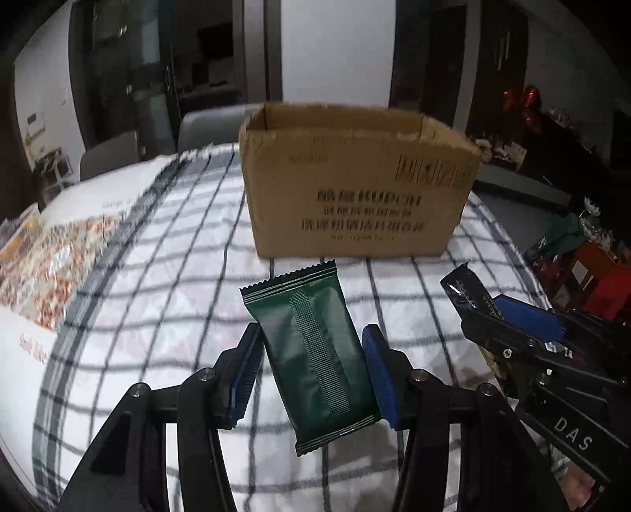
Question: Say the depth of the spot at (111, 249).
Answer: 30.0cm

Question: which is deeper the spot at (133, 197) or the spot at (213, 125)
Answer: the spot at (213, 125)

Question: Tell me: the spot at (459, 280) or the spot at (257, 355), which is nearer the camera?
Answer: the spot at (257, 355)

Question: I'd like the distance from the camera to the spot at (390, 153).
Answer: 18.0cm

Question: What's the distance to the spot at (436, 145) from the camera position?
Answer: 17.1cm

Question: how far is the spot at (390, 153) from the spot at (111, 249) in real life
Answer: 42.2cm

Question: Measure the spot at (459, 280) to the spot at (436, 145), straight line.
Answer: 12.3cm

